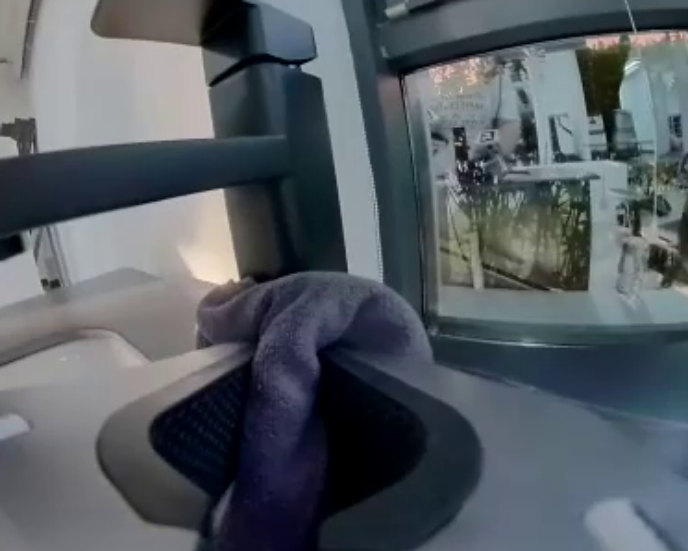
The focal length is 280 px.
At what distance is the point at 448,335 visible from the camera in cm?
61.7

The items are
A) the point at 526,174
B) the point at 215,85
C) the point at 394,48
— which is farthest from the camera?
the point at 526,174

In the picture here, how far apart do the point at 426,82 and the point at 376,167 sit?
0.781ft

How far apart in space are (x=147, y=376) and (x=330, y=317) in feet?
0.206

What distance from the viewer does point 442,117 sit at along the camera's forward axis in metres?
0.491

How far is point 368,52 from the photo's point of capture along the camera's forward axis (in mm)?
342

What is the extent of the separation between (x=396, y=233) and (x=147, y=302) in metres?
0.383

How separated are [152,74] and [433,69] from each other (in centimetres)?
48.4

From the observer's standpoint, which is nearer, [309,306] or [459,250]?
[309,306]

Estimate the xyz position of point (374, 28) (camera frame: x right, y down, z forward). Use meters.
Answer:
(0.065, -0.387, 0.343)

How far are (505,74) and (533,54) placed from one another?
2.47 inches

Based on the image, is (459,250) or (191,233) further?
(459,250)

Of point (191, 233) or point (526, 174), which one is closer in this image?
point (191, 233)

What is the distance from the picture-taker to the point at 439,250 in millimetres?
633

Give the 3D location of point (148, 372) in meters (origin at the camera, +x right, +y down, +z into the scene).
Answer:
(-0.057, 0.033, 0.074)

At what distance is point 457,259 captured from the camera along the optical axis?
64.1 centimetres

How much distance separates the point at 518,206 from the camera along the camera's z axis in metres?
0.523

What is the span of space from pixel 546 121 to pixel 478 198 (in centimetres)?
20.2

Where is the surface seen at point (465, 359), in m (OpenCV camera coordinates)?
(0.250, 0.179, 0.583)

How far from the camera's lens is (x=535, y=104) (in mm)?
410

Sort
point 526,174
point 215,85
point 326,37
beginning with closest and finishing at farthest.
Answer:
point 215,85 → point 326,37 → point 526,174

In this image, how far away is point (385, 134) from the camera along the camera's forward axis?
393 mm

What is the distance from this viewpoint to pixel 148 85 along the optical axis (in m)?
0.268
